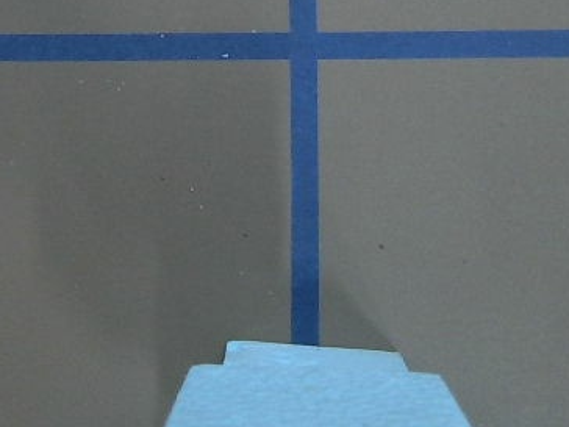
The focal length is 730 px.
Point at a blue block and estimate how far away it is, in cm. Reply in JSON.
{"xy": [285, 412], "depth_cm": 15.8}
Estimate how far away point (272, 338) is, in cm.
26.5
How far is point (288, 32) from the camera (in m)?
0.269
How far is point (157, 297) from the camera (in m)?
0.266
